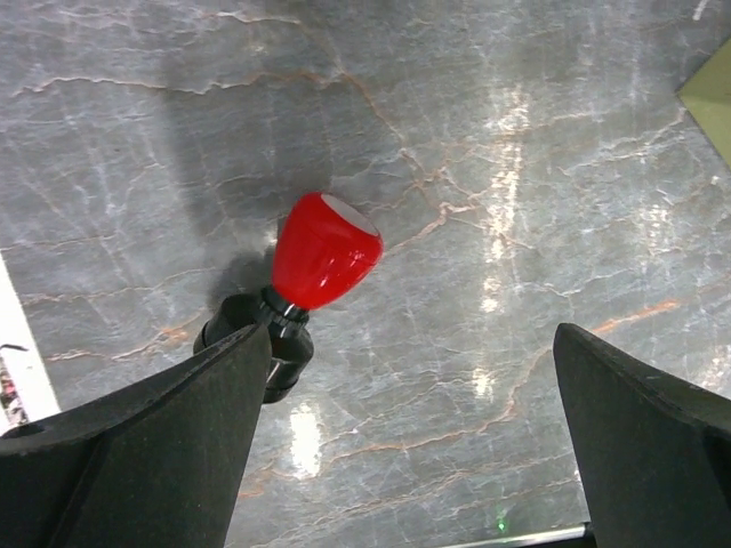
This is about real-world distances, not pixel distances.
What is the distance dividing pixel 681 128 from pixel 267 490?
0.261 meters

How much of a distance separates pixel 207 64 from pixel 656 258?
0.206 metres

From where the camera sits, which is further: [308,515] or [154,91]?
[308,515]

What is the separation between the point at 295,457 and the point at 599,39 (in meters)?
0.231

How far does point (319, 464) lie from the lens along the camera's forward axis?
0.257 meters

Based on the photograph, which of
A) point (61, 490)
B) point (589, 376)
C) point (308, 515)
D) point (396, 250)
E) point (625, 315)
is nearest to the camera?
point (61, 490)

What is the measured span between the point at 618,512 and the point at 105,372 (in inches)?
7.99

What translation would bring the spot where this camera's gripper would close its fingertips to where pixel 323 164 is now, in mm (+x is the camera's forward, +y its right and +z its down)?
(39, -29, -60)

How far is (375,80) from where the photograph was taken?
17.5 cm

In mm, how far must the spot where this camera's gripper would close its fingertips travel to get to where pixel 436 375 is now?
97

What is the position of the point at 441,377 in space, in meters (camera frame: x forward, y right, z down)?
(0.239, 0.038, 0.051)

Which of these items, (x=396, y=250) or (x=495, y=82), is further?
(x=396, y=250)

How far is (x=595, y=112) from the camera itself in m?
0.186

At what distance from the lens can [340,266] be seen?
174mm

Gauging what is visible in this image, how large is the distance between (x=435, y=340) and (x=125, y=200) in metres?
0.139

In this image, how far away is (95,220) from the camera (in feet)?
0.622

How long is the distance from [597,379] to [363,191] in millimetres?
115

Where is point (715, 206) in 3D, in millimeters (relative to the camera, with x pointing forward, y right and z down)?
(210, 161, -31)

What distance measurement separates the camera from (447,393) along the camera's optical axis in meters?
0.244

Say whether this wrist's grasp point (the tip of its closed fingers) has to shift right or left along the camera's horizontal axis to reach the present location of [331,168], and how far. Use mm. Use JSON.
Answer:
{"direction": "left", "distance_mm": 26}

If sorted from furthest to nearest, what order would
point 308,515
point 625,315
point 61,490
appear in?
point 308,515
point 625,315
point 61,490

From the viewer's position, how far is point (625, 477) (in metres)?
0.095

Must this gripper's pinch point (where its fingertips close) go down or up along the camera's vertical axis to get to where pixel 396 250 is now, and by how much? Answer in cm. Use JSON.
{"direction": "up", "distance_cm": 2.9}

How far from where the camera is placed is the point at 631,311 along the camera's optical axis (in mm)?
233

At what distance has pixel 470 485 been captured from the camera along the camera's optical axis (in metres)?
0.278

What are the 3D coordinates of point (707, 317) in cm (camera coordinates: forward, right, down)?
(24.0, 17.9, 2.3)

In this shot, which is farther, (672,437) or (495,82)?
(495,82)
